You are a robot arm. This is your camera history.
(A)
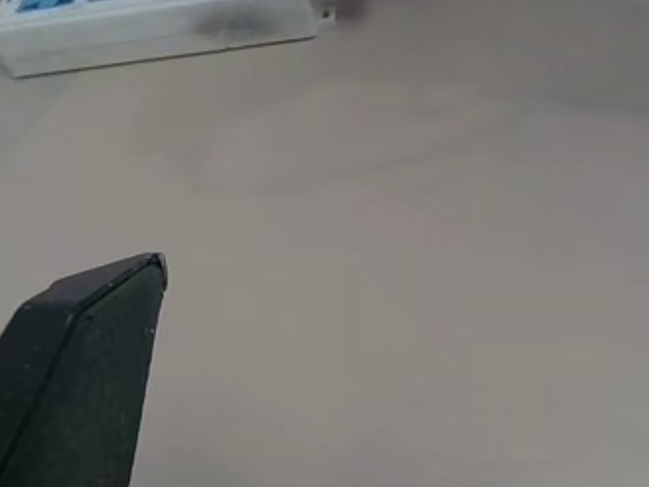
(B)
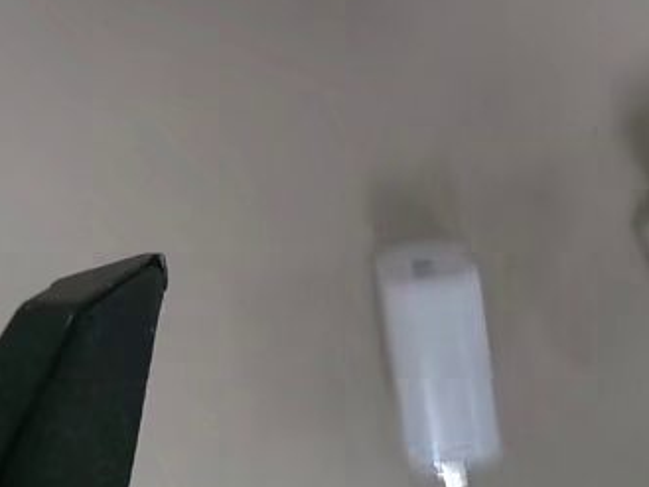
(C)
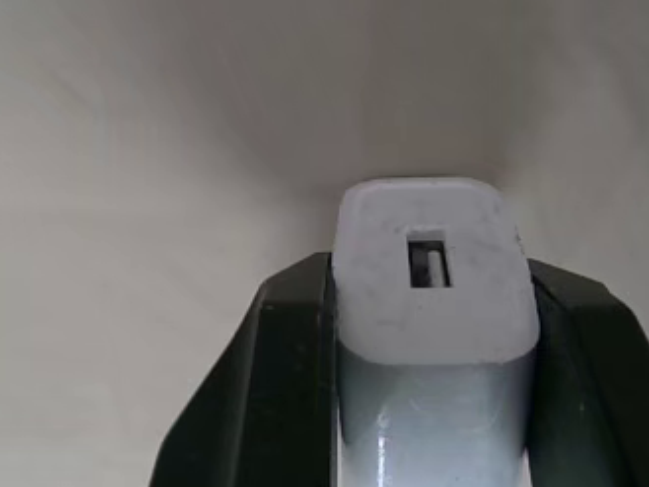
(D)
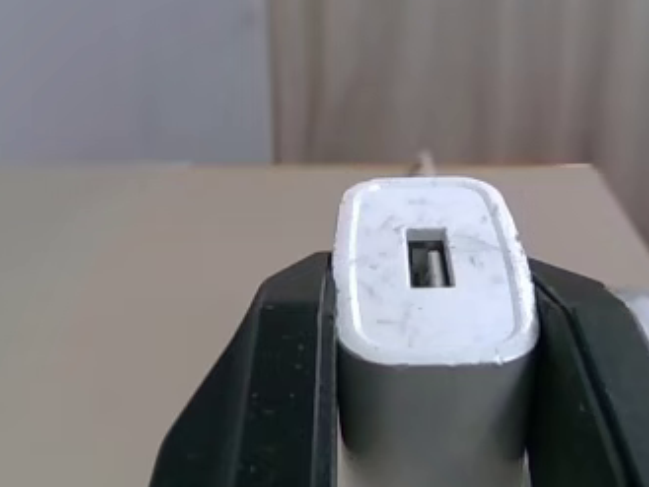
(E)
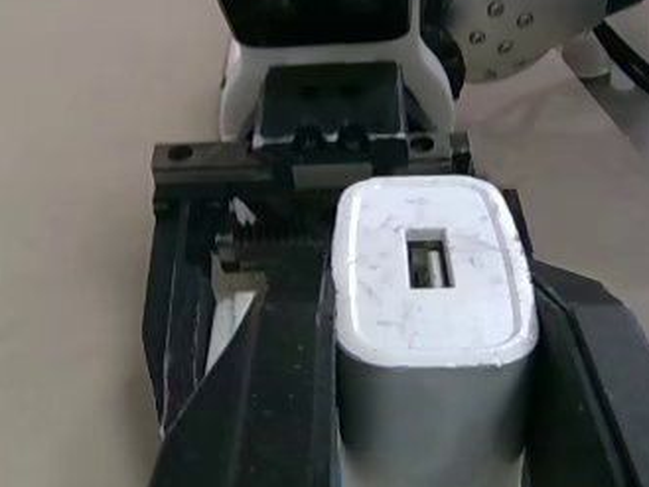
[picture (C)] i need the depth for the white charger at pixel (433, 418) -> 0.082 m.
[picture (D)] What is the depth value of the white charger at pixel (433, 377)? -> Estimated at 0.079 m.
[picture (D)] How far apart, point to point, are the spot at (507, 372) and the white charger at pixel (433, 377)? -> Roughly 0.008 m.
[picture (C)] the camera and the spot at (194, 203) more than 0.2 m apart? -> no
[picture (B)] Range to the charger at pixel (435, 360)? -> Approximately 0.182 m.
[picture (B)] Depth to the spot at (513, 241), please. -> I'd say 0.208 m.
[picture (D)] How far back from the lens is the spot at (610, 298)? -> Depth: 0.082 m.
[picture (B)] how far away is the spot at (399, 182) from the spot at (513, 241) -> Close to 0.035 m.
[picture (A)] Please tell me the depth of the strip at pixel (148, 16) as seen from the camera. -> Estimated at 0.399 m.
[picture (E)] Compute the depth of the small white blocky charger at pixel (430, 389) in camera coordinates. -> I'd say 0.082 m.
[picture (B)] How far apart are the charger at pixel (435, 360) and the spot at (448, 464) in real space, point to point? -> That's roughly 0.025 m.
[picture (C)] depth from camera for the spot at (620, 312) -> The spot at (620, 312) sits about 0.078 m away.
